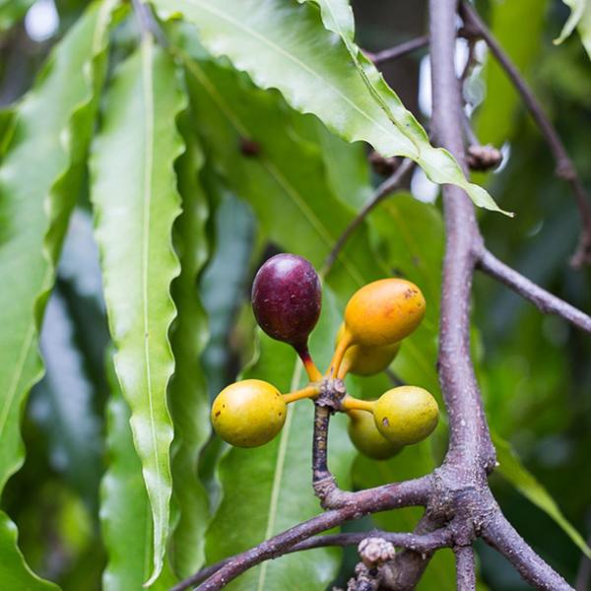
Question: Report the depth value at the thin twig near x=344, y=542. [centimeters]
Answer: Looks like 30.6 cm.

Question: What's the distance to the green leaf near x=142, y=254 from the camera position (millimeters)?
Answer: 369 mm, roughly.

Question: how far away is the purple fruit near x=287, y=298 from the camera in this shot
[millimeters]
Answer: It's about 318 mm away.

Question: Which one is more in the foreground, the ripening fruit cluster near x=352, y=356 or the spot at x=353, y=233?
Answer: The ripening fruit cluster near x=352, y=356 is in front.

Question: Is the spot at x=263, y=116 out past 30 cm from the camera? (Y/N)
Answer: Y

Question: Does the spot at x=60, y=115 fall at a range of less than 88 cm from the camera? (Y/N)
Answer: Y

